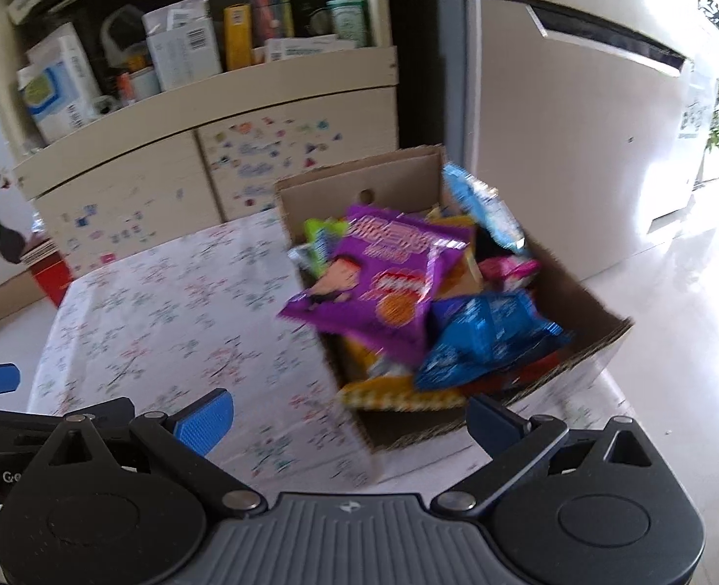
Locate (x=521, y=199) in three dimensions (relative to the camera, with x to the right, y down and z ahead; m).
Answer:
(0.242, -0.140, 0.494)

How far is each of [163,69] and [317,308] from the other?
0.361 metres

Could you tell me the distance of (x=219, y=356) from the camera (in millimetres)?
307

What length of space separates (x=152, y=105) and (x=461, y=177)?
1.189 feet

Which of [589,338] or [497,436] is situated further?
[589,338]

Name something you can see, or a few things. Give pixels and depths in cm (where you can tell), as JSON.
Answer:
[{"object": "cardboard box", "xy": [591, 362]}, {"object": "white fridge", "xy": [581, 122], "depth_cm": 42.4}, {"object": "purple packet", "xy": [385, 284], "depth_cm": 21.8}, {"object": "blue packet", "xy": [488, 338], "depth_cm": 18.8}, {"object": "floral tablecloth", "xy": [175, 328], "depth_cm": 33.9}]

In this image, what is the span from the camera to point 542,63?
0.350 m

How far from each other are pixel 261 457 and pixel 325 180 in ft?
0.884

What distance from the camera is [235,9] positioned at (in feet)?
1.067

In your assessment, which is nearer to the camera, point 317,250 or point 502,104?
point 317,250

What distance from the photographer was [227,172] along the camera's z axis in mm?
438

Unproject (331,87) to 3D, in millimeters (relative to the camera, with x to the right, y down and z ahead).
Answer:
(-34, -261, 409)

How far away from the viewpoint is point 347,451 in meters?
0.235

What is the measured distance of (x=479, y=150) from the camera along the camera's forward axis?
424 millimetres

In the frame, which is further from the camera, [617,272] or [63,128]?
[617,272]

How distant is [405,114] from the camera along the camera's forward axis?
0.578m

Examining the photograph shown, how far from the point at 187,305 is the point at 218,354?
0.089 metres

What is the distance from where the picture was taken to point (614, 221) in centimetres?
60.8
